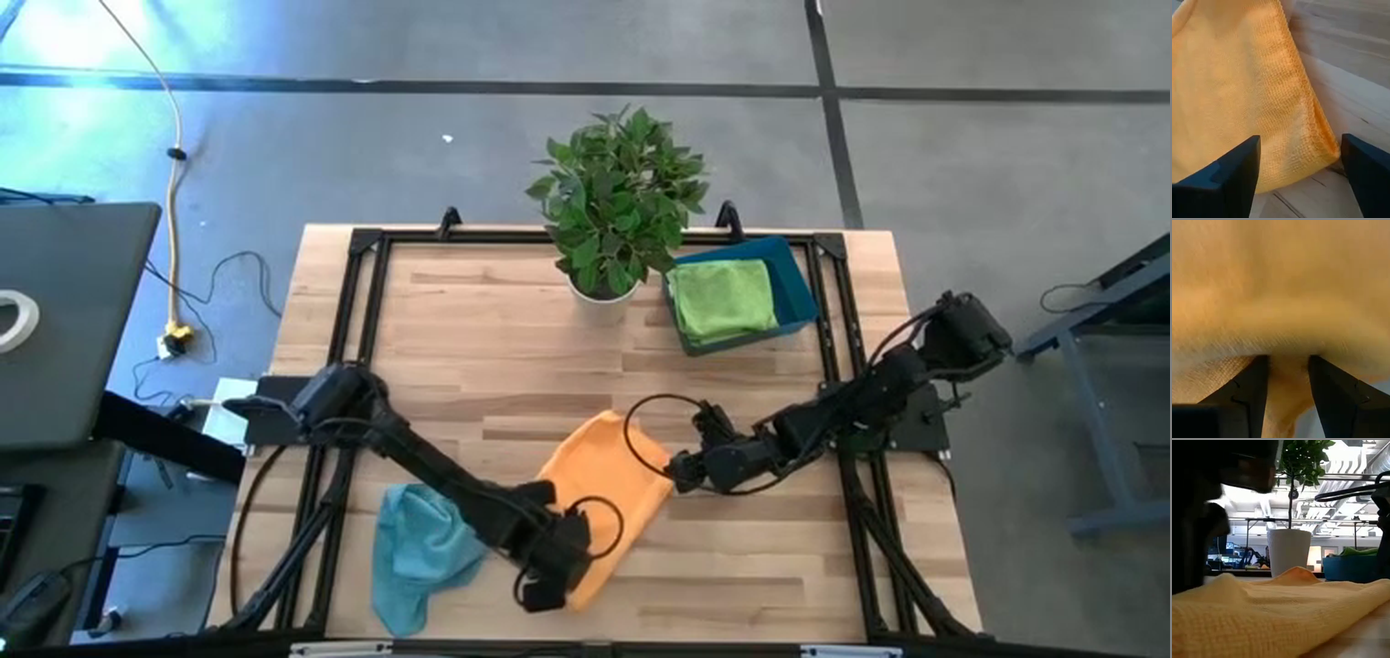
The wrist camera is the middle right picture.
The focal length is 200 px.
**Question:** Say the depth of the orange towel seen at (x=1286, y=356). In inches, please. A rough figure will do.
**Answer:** 4 in

